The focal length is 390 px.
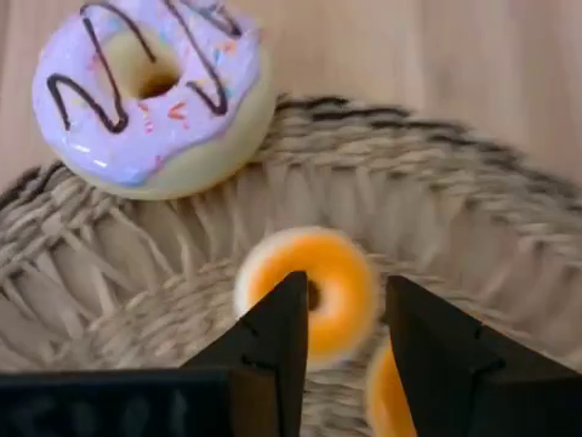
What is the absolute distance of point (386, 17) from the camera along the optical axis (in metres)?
0.181

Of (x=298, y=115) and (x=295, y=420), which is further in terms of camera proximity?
(x=298, y=115)

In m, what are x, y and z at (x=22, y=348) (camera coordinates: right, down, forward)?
(-0.098, 0.048, 0.149)

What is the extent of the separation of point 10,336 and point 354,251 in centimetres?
13.0

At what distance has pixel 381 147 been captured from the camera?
0.170 meters

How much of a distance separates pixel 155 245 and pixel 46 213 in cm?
4.4

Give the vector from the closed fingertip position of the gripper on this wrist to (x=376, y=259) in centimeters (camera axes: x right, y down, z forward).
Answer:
(1.8, -0.4, 5.1)

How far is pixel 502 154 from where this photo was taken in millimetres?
172

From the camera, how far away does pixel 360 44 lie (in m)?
0.178

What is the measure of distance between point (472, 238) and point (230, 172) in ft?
0.343

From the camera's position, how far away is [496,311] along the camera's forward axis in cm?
15.9

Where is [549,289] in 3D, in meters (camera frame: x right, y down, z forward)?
(0.112, 0.031, 0.162)

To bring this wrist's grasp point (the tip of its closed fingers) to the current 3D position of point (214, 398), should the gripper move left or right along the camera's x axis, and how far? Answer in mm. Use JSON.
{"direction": "left", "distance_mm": 24}

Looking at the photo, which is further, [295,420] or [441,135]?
[441,135]

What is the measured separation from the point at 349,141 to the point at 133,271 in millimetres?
102

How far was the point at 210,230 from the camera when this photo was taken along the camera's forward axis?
159 millimetres

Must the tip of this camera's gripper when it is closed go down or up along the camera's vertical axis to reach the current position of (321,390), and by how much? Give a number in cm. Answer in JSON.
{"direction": "down", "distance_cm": 4.5}

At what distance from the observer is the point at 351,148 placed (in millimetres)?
169

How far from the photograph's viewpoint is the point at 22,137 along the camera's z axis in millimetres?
164

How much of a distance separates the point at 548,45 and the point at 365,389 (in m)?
0.183

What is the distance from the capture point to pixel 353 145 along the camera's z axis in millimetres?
169

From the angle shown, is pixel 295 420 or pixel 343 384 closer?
pixel 295 420

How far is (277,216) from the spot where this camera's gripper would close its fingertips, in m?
0.061

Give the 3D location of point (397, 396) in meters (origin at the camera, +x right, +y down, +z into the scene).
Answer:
(0.037, 0.062, 0.134)

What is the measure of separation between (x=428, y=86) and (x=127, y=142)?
0.425 feet
